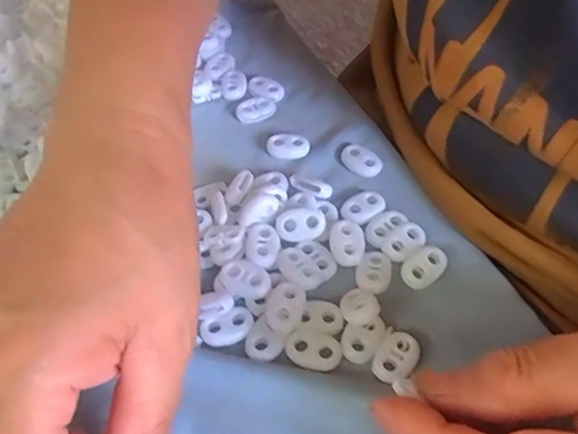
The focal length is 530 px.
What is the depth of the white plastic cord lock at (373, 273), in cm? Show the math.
Edges: (374, 251), (374, 294)
Actual size ≈ 1.9 cm
Apparent size = 294 - 251 = 43 px
Distance = focal length × actual size / apparent size = 530 × 1.9 / 43 = 23.4 cm
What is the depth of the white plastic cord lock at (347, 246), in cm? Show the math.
Edges: (346, 219), (346, 267)
Actual size ≈ 2.1 cm
Apparent size = 267 - 219 = 48 px
Distance = focal length × actual size / apparent size = 530 × 2.1 / 48 = 23.2 cm
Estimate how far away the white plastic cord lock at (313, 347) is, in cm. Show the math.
Edges: (284, 350), (342, 350)
Actual size ≈ 2.3 cm
Apparent size = 342 - 284 = 58 px
Distance = focal length × actual size / apparent size = 530 × 2.3 / 58 = 21.0 cm
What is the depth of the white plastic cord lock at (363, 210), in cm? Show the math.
Edges: (344, 218), (378, 193)
Actual size ≈ 2.0 cm
Apparent size = √((378 - 344)² + (218 - 193)²) = 42 px
Distance = focal length × actual size / apparent size = 530 × 2.0 / 42 = 25.2 cm
